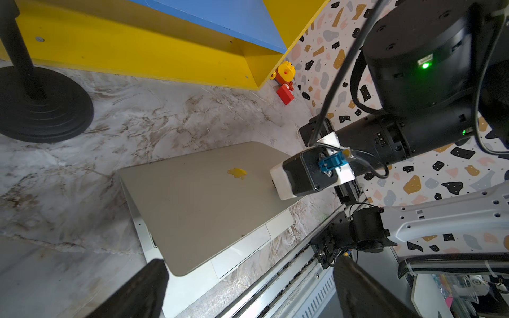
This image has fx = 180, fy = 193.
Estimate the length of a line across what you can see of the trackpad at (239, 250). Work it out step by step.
Physical span ≈ 13.0 cm
Edges: (214, 269), (267, 229)
Apparent span = √((267 − 214)² + (269 − 229)²) = 66 px
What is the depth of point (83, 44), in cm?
30.7
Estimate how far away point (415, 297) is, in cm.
58.8
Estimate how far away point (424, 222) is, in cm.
34.5
